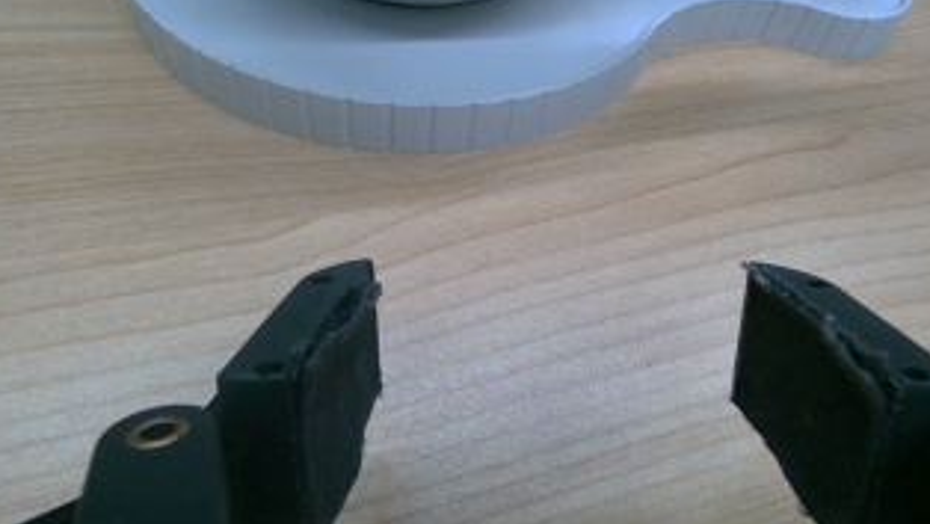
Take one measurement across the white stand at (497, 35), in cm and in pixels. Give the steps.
Actual size ~ 23.0 cm
Endpoints: (146, 35), (890, 35)
Size in the image = 890 - 146 = 744 px
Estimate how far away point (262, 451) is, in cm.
6.9
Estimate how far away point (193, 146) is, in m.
0.159
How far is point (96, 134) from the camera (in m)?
0.157
